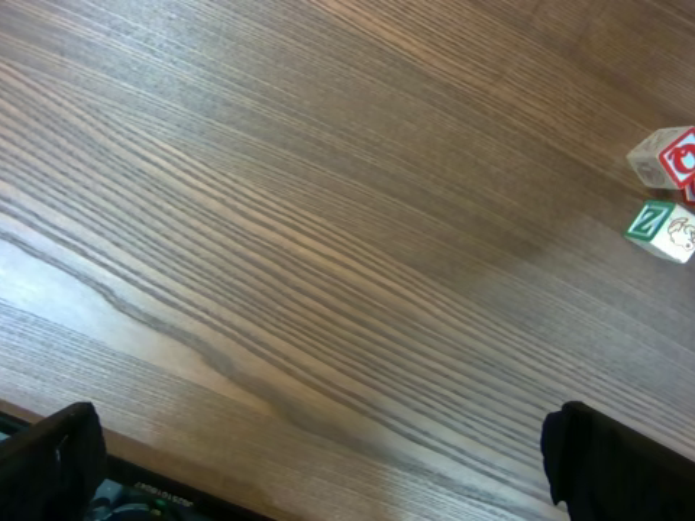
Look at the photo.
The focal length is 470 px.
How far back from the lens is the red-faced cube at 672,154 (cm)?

Close to 30.5 centimetres.

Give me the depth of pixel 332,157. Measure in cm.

Somewhere near 31.8 centimetres.

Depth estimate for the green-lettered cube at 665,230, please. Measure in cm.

Looks like 31.4 centimetres.

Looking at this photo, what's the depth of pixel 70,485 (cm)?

8.3 centimetres, roughly.

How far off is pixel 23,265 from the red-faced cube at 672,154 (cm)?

It comes to 44.0 centimetres.

